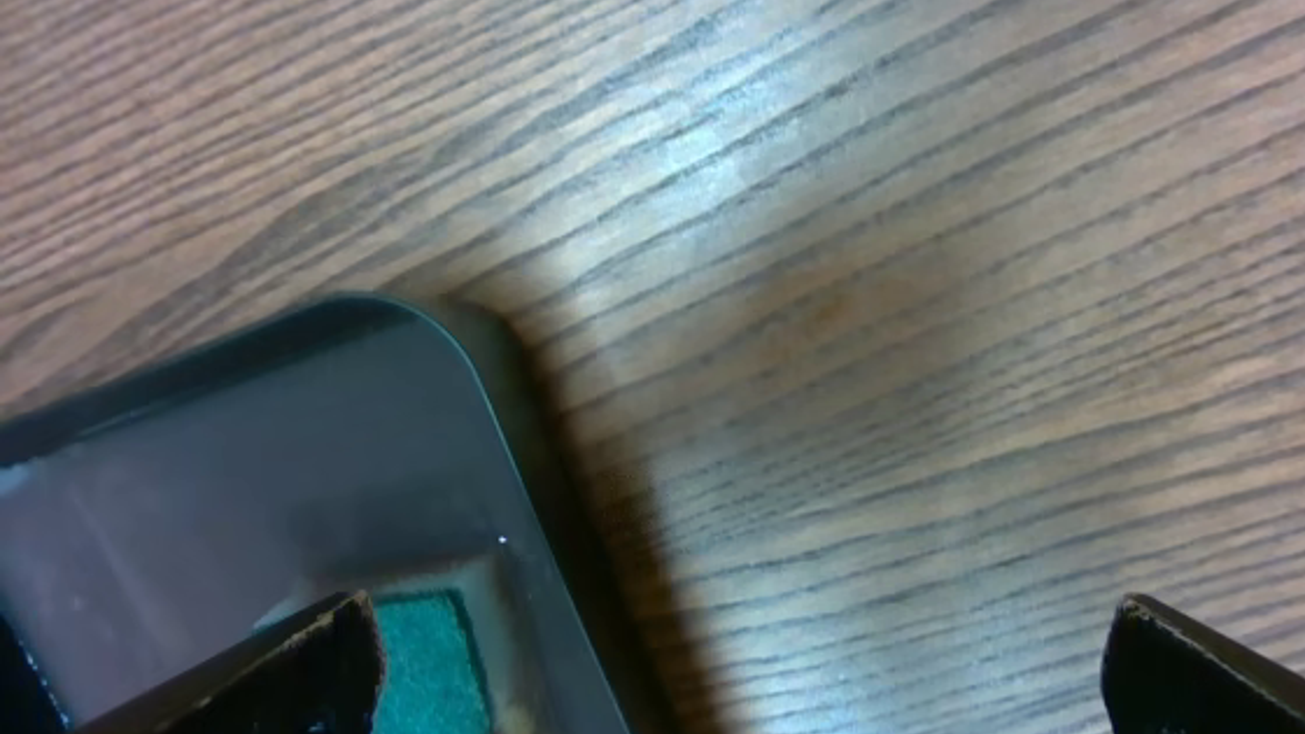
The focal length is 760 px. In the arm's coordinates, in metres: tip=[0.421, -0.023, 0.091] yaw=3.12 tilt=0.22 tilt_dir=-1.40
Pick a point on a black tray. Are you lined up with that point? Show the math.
Black tray: pixel (322, 450)
Going straight down, the gripper lands at: (757, 414)
Gap right in the image ≈ -0.114 m
Gap up in the image ≈ -0.012 m
Image right, in the arm's axes = (cos(yaw), sin(yaw)) = (cos(3.12), sin(3.12)) = (-1.000, 0.022)
Image up, in the arm's axes = (-sin(yaw), cos(yaw)) = (-0.022, -1.000)
Move = gap right × image right + gap up × image up = -0.114 × (-1.000, 0.022) + (-0.012) × (-0.022, -1.000) = (0.114, 0.009) m
Target = tip + move = (0.421, -0.023) + (0.114, 0.009) = (0.535, -0.014) m
Distance to move = √(0.114² + 0.009²) = 0.114 m
Lined up (within 0.02 m)? 0.114 ≥ 0.02, so no
